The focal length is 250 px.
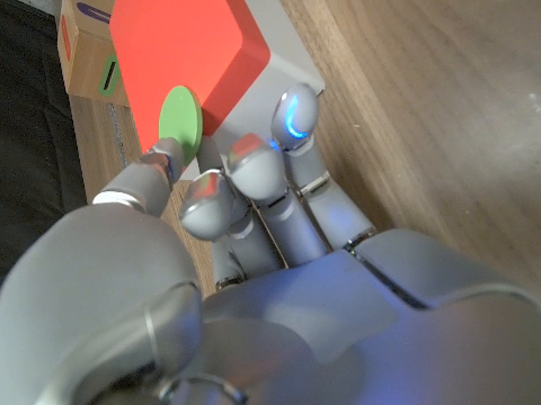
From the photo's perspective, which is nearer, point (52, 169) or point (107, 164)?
point (107, 164)

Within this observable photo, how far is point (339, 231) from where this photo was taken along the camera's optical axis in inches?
3.90

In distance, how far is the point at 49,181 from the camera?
0.538m

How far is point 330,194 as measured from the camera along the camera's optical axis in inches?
4.07

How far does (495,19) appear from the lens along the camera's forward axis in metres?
0.130

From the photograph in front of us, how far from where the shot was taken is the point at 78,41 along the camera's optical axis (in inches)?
10.72

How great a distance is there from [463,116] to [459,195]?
0.116 feet

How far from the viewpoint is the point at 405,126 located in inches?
6.01

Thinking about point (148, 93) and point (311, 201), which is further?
point (148, 93)

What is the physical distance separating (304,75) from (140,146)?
307 mm

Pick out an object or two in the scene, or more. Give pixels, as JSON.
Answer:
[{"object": "coin", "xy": [180, 118]}]

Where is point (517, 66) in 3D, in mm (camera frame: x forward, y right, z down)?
(126, 105, -54)

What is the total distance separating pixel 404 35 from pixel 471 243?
10.7 cm

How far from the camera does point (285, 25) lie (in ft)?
0.594

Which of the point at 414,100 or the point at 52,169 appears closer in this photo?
the point at 414,100

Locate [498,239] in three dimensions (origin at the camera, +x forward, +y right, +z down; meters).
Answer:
(0.131, 0.103, 0.016)

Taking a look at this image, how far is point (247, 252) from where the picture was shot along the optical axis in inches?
4.01

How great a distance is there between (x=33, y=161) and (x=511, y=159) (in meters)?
0.789
